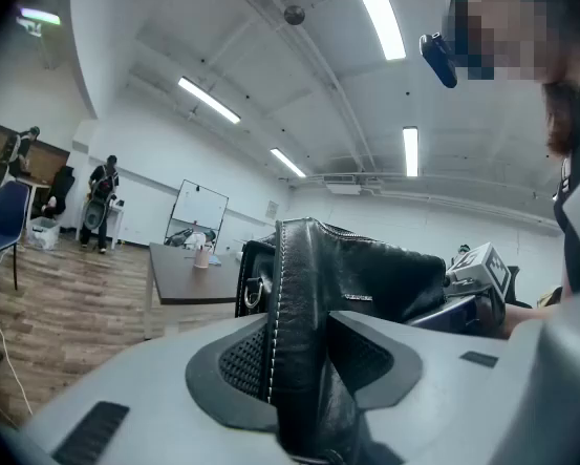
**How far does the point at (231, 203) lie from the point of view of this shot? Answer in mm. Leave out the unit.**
4144

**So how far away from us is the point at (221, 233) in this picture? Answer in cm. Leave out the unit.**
409.4

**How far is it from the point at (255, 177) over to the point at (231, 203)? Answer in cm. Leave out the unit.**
108.2

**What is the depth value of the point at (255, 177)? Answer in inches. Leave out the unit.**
179.7

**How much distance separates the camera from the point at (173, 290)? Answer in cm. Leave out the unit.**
46.6

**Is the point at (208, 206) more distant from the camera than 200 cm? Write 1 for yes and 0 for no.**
1

